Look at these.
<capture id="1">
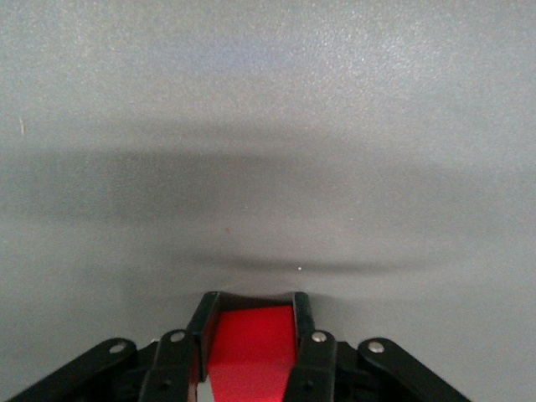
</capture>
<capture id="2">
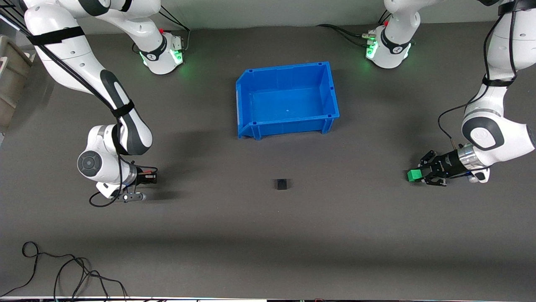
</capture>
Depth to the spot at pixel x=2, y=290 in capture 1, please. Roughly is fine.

150 millimeters

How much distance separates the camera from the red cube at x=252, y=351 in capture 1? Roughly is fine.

129 millimeters

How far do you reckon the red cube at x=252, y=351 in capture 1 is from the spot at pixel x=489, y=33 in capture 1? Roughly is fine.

158 millimeters

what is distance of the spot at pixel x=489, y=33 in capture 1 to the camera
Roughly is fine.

127 millimeters

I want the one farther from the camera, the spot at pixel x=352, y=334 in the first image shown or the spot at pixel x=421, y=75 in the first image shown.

the spot at pixel x=352, y=334 in the first image shown

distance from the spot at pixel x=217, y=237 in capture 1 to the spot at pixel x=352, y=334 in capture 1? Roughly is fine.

83 millimeters

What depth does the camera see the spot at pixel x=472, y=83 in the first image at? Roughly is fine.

131 millimeters

